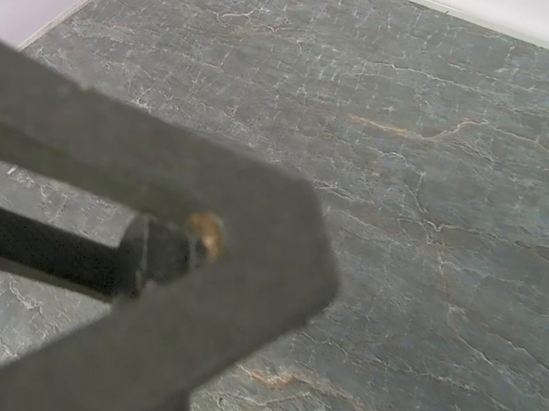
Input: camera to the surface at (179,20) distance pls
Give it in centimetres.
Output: 58.9 cm
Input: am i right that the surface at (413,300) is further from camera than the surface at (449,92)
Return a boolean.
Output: false
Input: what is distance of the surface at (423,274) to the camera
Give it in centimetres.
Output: 42.1 cm
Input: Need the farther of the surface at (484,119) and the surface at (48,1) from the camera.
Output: the surface at (48,1)
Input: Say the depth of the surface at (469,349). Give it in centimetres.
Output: 39.2 cm
